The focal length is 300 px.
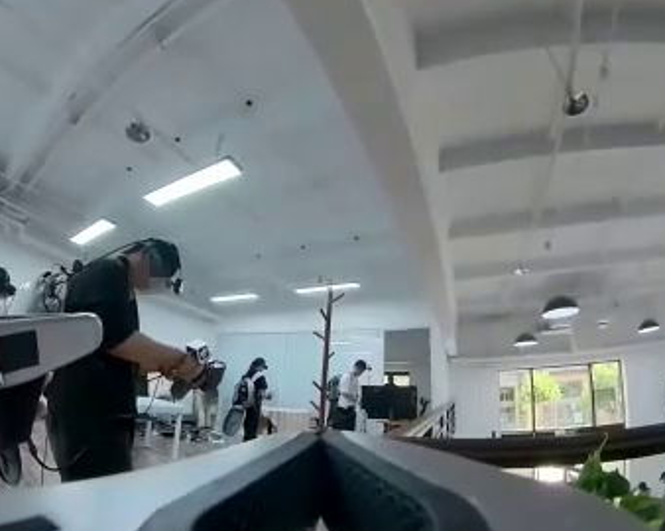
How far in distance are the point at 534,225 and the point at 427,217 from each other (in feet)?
11.86

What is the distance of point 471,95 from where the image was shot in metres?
2.74

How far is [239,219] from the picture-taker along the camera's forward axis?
5.02 meters

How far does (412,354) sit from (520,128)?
4576 millimetres

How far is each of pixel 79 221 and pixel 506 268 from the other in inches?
340.51

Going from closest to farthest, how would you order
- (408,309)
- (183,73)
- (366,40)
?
(366,40) → (183,73) → (408,309)

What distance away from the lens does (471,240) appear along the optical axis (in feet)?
16.54

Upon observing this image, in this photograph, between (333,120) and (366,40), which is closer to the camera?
(366,40)

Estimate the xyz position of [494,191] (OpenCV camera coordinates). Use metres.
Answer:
(2.356, -1.092, 4.025)

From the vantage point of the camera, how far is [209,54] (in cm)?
228.9

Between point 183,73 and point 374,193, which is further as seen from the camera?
point 374,193

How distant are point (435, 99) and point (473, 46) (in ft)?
2.51

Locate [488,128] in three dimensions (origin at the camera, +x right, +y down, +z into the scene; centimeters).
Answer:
(180.9, -159.8, 311.6)

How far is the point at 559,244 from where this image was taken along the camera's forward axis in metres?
4.72

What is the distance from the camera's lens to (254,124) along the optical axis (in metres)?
3.14

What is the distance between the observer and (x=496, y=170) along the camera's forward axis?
11.870 feet

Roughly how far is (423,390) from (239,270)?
505.2cm

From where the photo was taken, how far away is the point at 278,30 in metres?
2.15

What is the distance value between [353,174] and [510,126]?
201.6 centimetres

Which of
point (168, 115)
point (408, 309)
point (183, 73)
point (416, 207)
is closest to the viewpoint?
point (416, 207)

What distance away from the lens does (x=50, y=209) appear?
13.895ft

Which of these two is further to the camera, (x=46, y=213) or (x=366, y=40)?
(x=46, y=213)

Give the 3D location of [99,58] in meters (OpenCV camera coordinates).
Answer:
(-2.045, -1.908, 1.950)
